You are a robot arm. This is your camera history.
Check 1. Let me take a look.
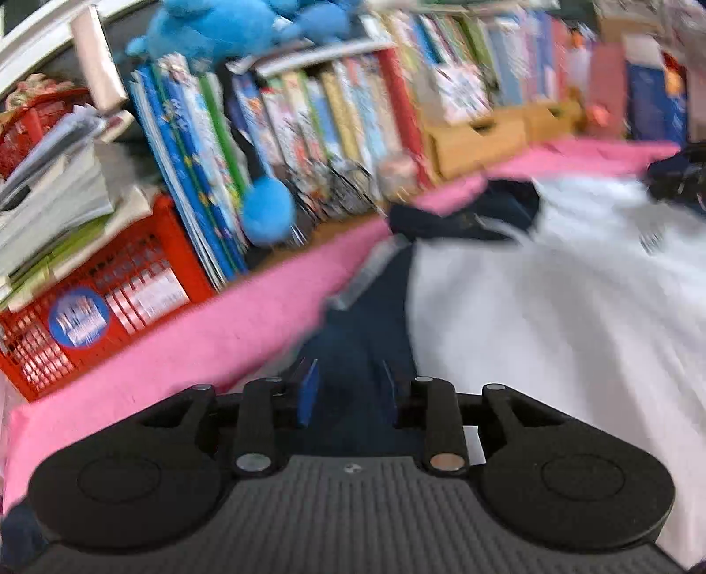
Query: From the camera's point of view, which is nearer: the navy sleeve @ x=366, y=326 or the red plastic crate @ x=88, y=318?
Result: the navy sleeve
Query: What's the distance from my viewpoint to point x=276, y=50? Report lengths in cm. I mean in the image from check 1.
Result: around 32.9 centimetres
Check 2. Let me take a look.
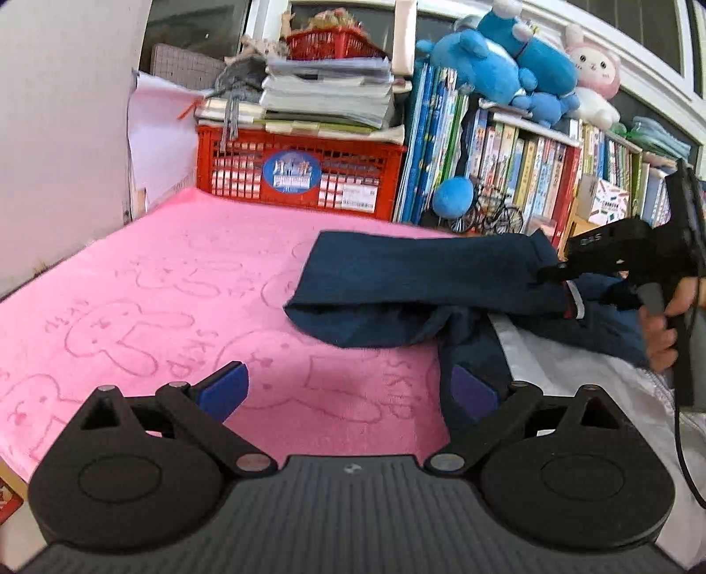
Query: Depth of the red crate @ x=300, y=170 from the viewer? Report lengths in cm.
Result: around 53.0 centimetres
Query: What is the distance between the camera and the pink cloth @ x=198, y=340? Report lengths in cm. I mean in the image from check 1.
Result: around 29.6 centimetres
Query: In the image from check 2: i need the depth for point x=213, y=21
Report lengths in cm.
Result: around 44.9 centimetres
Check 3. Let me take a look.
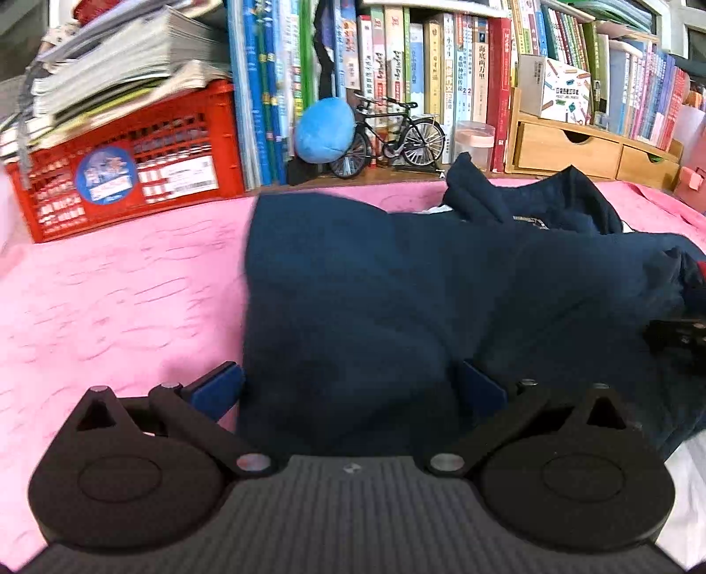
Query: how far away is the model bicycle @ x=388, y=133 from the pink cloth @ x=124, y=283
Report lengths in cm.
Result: around 34.2 centimetres
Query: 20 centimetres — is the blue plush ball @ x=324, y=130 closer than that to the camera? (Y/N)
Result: N
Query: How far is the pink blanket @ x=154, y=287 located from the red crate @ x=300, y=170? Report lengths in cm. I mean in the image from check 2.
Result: around 35.2 centimetres
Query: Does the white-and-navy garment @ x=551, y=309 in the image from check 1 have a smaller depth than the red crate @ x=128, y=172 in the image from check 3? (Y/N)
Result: Y
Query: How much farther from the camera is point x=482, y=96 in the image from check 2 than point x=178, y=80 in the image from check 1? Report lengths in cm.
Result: 22.3 centimetres
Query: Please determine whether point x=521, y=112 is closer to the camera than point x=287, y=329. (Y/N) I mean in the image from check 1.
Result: N
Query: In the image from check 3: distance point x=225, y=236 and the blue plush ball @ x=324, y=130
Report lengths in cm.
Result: around 15.2 centimetres
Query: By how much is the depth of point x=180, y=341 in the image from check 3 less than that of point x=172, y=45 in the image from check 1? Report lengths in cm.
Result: 9.1 centimetres
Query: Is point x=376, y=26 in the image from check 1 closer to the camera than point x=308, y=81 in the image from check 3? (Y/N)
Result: N
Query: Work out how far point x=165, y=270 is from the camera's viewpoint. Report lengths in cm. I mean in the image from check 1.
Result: around 33.2 centimetres
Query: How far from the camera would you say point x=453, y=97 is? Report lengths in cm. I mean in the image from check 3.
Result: around 37.9 centimetres
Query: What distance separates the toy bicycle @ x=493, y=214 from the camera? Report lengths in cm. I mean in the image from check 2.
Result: around 57.4 centimetres
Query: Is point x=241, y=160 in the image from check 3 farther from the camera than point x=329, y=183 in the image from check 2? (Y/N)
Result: N
